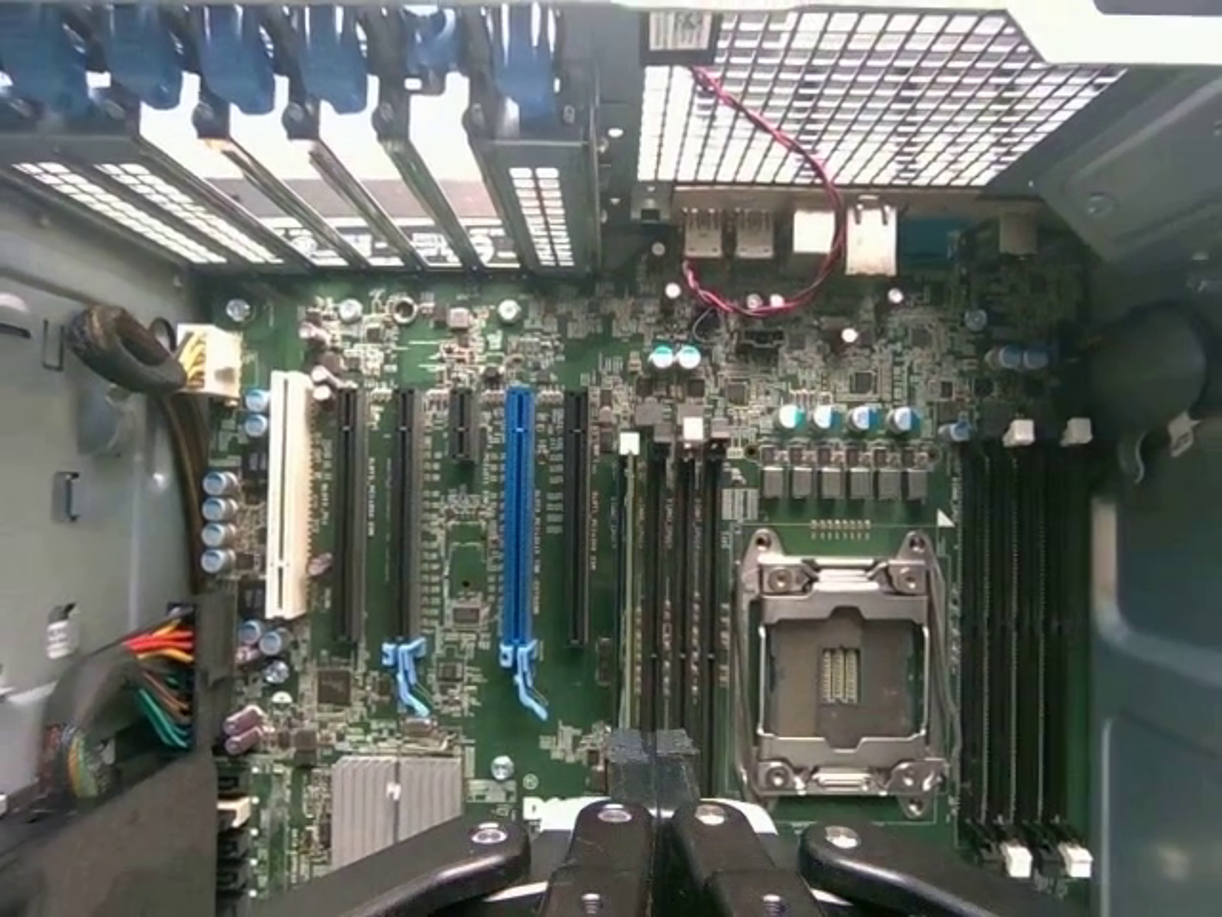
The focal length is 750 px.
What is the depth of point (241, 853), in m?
0.27
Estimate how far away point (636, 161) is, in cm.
22.5
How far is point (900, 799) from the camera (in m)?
0.27
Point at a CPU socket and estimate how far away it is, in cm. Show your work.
Position in the image: (841, 671)
Edge pixels: (840, 559), (843, 794)
Apparent size = √((843 - 840)² + (794 - 559)²) = 235 px
Physical size ≈ 8.4 cm
Depth = focal length · physical size / apparent size = 750 · 8.4 / 235 = 26.8 cm
